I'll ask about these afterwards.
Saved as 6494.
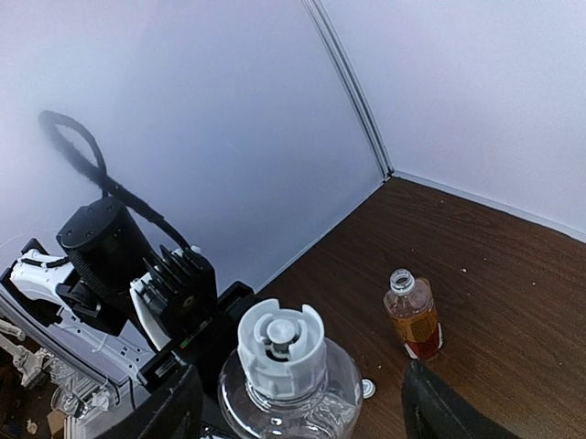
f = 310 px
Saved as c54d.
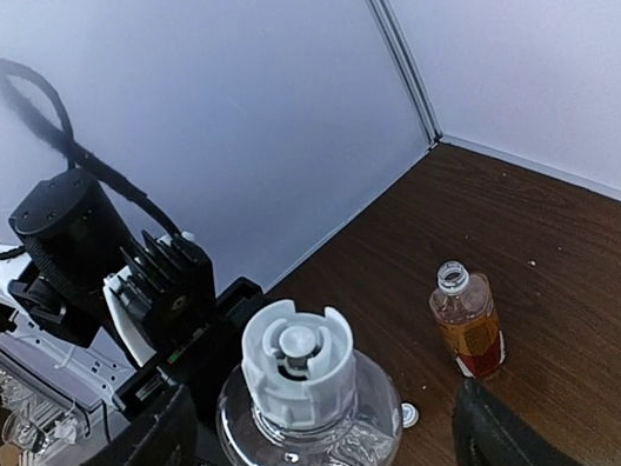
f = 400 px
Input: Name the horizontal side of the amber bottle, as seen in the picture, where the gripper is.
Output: Left.
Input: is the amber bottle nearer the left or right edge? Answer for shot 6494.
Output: Right.
